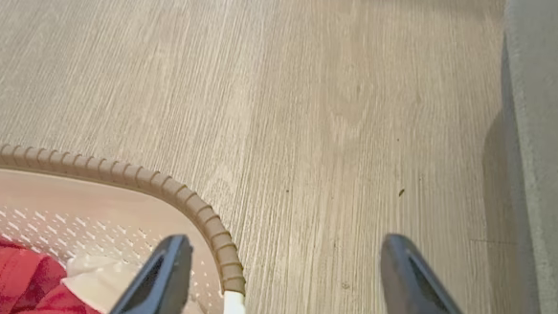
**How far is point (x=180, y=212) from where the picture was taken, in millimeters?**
About 229 millimeters

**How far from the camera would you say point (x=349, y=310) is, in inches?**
About 13.2 inches

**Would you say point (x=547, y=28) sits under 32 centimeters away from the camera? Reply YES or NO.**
YES

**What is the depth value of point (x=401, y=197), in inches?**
About 14.8 inches

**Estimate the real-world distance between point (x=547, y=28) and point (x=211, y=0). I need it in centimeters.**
About 35.0 centimeters

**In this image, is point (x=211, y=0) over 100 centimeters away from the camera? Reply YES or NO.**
NO

